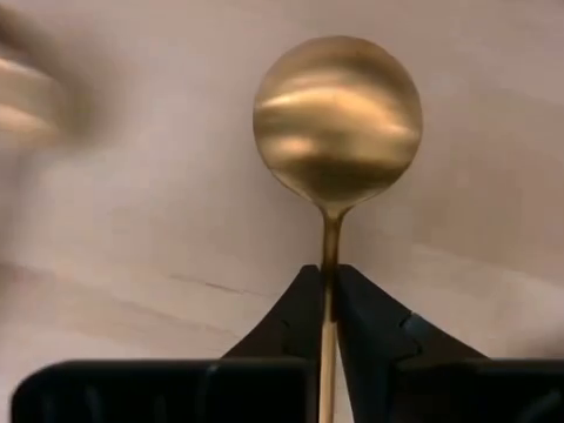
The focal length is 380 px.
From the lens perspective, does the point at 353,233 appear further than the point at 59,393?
Yes

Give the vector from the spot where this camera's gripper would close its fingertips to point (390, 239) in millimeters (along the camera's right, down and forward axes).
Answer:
(17, -11, 1)

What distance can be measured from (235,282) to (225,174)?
3.4 cm

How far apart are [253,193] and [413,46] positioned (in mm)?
58

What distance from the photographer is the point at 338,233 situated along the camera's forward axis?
0.110 metres

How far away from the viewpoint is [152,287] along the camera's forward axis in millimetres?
123

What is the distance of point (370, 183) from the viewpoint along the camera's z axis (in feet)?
0.318

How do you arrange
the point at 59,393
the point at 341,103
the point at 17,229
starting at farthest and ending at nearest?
1. the point at 17,229
2. the point at 341,103
3. the point at 59,393

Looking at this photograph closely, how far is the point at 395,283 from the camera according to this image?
113 millimetres

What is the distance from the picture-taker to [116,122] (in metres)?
0.113

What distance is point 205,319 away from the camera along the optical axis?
123 mm

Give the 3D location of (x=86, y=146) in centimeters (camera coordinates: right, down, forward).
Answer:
(-5.8, -1.9, 11.5)

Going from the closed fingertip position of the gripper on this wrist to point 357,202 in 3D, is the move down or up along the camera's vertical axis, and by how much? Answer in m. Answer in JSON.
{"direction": "up", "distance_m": 0.021}

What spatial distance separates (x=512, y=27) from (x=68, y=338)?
0.163 m

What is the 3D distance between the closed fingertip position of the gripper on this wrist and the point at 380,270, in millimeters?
15

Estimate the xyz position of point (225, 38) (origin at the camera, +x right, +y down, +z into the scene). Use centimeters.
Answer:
(-1.5, -4.7, 10.3)

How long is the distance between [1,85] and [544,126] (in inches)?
5.88

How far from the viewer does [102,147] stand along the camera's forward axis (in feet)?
0.377

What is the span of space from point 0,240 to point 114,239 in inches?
1.54

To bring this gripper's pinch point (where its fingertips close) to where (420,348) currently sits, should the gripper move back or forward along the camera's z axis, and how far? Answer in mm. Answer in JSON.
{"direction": "back", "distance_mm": 48}

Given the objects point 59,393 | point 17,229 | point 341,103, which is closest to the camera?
point 59,393

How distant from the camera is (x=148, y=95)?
110 mm

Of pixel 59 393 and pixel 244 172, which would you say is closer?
pixel 59 393

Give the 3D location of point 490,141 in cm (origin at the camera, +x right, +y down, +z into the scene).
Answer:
(5.6, -1.9, 10.0)

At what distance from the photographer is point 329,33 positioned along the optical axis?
100mm

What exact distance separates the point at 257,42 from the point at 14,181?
0.086 meters

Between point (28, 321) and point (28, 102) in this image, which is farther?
point (28, 321)
